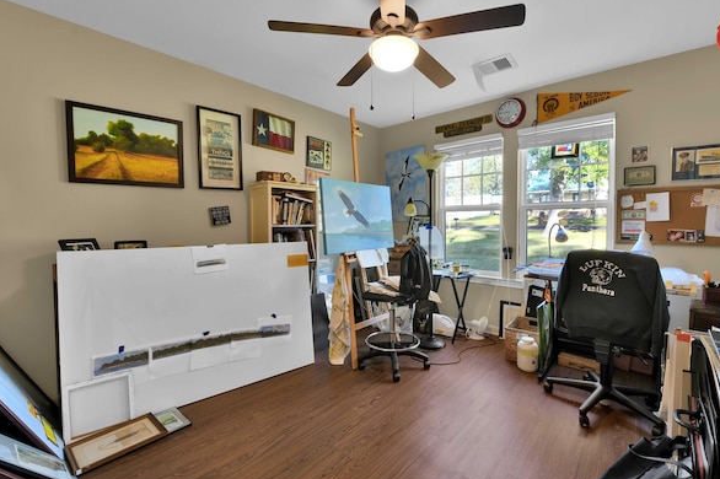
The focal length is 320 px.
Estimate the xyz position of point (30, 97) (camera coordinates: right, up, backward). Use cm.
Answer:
(-203, 88, -205)

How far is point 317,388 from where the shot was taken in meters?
2.35

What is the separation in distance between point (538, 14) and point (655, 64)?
1.32 m

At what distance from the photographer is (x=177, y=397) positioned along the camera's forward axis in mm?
2163

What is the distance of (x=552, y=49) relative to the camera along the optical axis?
7.69ft

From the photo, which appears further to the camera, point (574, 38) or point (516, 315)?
point (516, 315)

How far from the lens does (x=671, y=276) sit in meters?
2.23

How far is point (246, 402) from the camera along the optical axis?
2208 mm

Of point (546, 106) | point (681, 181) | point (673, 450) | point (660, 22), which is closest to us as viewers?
point (673, 450)

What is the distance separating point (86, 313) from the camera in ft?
6.30

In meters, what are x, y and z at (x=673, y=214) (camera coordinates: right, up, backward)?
(2.44, 0.20, -2.42)

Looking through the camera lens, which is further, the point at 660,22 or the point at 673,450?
the point at 660,22

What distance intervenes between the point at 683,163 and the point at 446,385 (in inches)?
96.9

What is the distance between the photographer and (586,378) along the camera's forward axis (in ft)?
7.46

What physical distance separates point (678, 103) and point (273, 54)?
3.14 m

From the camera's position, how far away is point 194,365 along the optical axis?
2.24m

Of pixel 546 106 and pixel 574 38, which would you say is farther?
pixel 546 106

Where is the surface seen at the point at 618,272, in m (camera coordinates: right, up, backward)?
(1.45, -0.18, -1.76)

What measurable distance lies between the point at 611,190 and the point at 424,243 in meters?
1.77

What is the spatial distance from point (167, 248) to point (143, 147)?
855 millimetres

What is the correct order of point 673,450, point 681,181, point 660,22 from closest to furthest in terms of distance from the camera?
point 673,450 < point 660,22 < point 681,181

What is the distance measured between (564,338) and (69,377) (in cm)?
337

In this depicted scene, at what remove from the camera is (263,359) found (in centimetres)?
251
